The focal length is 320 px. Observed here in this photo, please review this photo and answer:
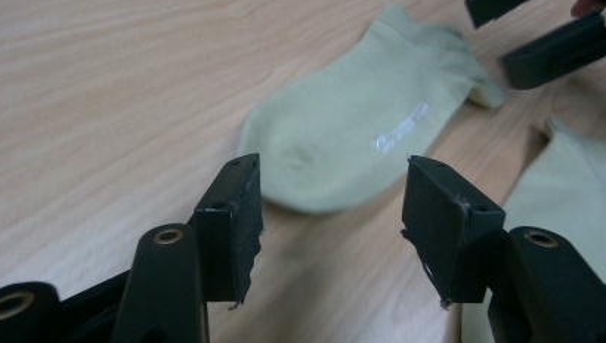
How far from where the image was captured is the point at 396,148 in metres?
0.170

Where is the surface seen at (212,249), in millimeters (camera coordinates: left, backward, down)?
(21, -73, 18)

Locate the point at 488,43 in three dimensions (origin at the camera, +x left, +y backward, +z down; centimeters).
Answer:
(-14.1, -24.2, -9.7)

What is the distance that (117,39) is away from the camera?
0.176 m

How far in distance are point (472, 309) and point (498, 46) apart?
0.683 feet

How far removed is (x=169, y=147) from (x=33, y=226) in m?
0.058

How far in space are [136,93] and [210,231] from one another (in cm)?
11.9

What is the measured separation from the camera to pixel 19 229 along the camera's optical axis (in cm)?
11.8

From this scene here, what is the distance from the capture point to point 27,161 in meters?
0.132

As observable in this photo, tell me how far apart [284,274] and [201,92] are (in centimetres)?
10.2

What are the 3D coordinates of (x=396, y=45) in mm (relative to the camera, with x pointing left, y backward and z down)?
(-64, -217, -86)

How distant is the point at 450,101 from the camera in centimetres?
18.6

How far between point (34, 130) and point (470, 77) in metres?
0.238

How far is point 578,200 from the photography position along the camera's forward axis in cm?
16.7

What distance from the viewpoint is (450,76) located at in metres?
0.203

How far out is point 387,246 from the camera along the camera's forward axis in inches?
5.54

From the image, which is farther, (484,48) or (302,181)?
(484,48)

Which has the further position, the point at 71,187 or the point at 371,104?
the point at 371,104

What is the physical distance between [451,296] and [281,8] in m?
0.205

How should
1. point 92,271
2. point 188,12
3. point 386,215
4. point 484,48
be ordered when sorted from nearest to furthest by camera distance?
point 92,271, point 386,215, point 188,12, point 484,48

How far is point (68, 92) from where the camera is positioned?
0.153 metres

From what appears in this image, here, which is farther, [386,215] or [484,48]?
[484,48]

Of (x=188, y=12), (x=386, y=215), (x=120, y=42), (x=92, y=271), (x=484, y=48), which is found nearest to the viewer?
(x=92, y=271)
